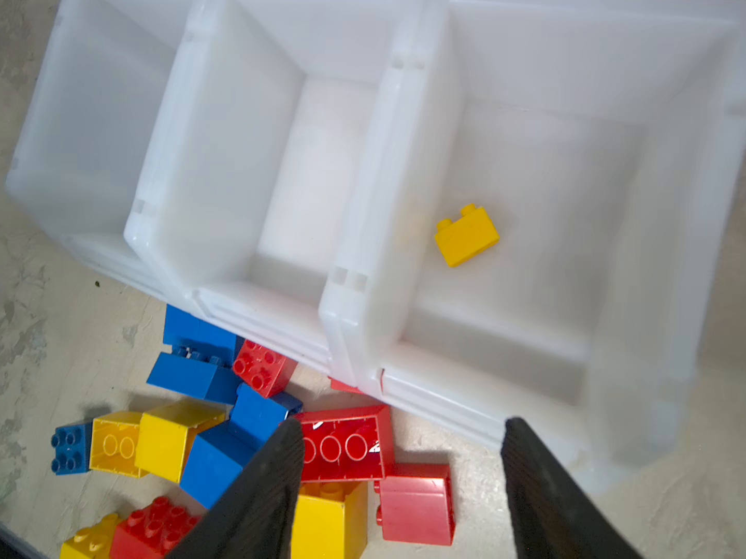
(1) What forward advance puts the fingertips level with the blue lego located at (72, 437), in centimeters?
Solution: 11 cm.
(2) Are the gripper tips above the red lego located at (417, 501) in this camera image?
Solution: Yes.
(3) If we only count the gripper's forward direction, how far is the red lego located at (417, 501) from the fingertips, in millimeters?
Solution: 51 mm.
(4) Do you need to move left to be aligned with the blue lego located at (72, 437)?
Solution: Yes.
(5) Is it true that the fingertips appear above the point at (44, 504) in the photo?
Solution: Yes.
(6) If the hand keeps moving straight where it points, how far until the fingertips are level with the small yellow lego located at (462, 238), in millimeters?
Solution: 113 mm.
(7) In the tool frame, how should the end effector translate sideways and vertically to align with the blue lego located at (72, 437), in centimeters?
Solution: Left 25 cm, down 15 cm.
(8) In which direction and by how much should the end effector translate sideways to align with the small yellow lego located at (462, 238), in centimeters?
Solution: Right 3 cm.
